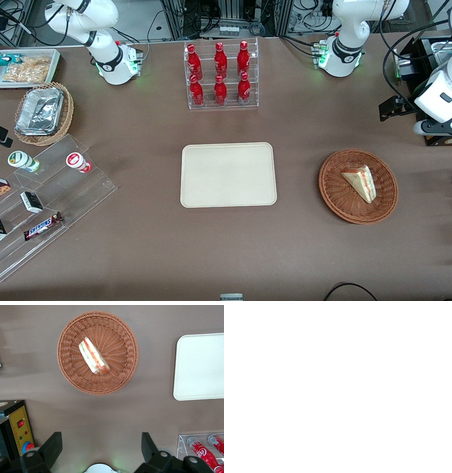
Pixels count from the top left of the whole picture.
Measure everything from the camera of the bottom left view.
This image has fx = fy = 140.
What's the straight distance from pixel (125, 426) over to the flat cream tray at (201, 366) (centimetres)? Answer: 41.3cm.
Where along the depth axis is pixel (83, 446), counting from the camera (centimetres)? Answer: 66.5cm.
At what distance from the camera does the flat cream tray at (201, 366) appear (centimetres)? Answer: 55.2cm.
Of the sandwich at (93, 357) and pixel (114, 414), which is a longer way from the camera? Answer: Pixel (114, 414).
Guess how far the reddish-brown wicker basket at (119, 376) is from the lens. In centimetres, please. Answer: 54.1cm.
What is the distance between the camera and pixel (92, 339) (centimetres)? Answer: 51.2cm.
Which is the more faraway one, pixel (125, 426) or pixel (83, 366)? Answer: Pixel (125, 426).
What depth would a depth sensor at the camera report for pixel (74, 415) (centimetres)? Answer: 61.7cm.
